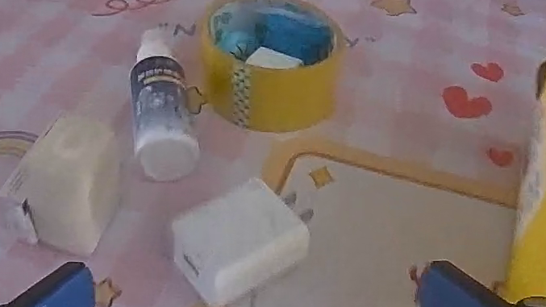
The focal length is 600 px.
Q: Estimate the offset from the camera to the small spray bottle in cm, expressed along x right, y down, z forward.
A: (-4.8, -1.0, 31.3)
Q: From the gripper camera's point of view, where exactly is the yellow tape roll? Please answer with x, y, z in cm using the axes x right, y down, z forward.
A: (1.3, -3.6, 35.8)
